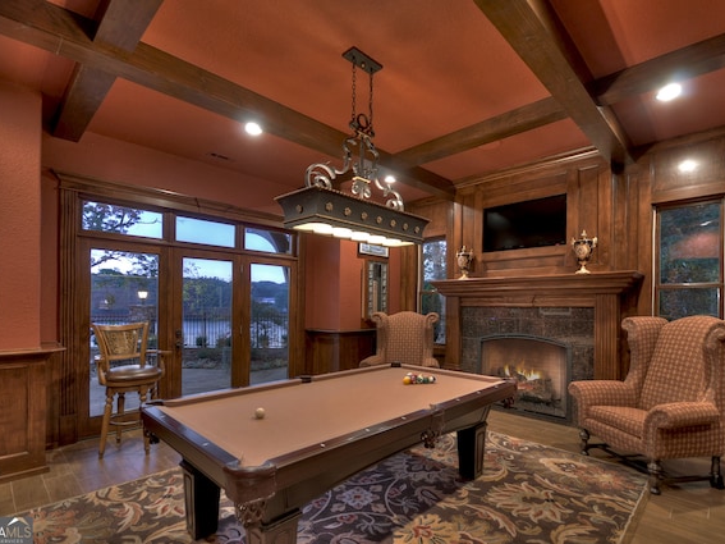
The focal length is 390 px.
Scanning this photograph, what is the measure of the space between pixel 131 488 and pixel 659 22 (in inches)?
182

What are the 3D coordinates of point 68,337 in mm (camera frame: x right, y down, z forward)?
(-2847, 632, 3712)

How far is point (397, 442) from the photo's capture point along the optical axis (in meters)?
2.04

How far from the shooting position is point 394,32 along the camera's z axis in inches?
94.5

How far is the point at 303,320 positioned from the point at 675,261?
15.0 feet

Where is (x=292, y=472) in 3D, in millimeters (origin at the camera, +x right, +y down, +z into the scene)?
(-273, 777, 1489)

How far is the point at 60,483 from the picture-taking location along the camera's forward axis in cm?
285

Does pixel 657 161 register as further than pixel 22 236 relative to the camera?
Yes

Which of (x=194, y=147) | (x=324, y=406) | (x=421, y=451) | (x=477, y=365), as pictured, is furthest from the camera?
(x=477, y=365)

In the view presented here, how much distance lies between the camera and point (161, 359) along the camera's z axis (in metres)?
4.06

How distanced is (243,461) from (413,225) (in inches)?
84.4

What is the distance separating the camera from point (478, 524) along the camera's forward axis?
2.37 m

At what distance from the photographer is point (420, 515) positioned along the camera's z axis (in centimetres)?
247

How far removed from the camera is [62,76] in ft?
9.49

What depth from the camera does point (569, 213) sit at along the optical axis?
4522 mm

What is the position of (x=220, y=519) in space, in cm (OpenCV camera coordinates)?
(-89, 155, 242)

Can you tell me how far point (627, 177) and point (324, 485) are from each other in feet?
14.4

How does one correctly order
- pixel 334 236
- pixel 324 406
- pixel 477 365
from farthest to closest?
pixel 477 365 → pixel 334 236 → pixel 324 406

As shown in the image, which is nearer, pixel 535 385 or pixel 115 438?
pixel 115 438

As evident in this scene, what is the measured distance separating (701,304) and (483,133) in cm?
275

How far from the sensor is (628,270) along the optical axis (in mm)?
3961

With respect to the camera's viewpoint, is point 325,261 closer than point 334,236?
No

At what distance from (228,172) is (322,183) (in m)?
2.87
